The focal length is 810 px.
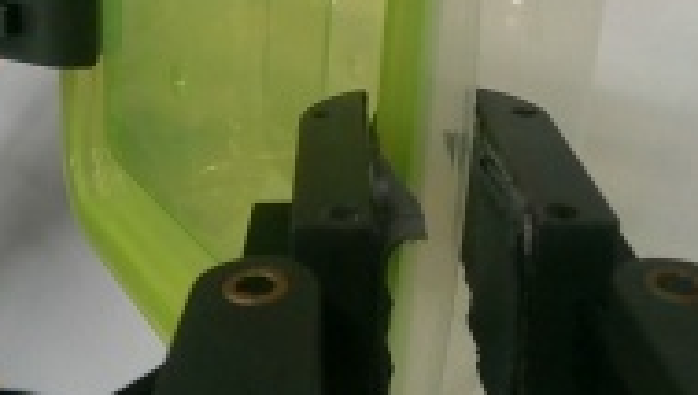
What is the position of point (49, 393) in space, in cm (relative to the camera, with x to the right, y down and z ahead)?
(-10.4, 6.8, 28.8)

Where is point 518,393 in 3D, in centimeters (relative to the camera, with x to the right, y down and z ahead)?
(1.6, 1.8, 7.8)

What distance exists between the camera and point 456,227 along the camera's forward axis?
3.70 inches

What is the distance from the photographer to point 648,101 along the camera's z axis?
17.5 centimetres

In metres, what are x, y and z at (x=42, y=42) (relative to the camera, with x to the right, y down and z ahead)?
(-0.086, -0.044, 0.222)

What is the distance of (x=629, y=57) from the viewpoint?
0.592 feet

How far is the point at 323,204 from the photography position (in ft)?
0.251

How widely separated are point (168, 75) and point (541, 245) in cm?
14.7

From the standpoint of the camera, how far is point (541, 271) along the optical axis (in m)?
0.074

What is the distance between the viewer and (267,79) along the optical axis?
17.7 cm

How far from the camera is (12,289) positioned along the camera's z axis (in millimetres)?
329

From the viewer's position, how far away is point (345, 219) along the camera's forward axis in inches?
2.96

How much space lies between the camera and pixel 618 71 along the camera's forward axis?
18.1cm

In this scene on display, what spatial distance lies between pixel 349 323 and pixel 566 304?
20 mm
